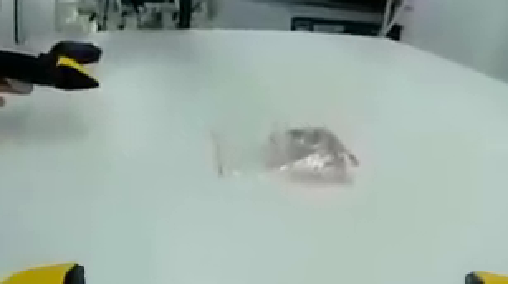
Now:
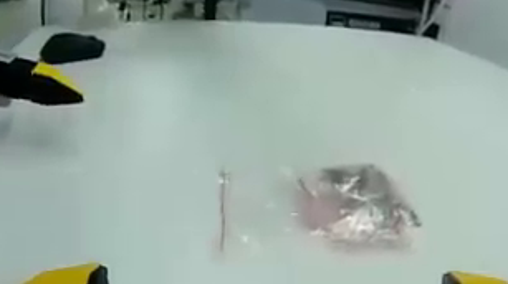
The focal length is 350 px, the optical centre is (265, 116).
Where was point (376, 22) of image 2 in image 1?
[340, 26]
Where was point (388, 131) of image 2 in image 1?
[338, 111]
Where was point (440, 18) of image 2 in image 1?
[402, 20]
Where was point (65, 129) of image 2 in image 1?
[82, 115]
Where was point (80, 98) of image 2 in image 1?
[97, 84]
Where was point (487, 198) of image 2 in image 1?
[419, 156]
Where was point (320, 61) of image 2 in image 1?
[283, 61]
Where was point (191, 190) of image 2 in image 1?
[189, 151]
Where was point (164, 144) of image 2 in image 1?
[164, 123]
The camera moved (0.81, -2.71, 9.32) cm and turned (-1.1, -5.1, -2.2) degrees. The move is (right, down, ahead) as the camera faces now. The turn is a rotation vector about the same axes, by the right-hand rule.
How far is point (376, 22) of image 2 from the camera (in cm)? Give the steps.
Same point in image 1: (340, 26)
Lens distortion: too large to triangulate
Estimated depth ≈ 258.5 cm
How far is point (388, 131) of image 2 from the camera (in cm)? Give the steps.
Same point in image 1: (338, 111)
Lens distortion: too large to triangulate
Estimated depth ≈ 36.4 cm
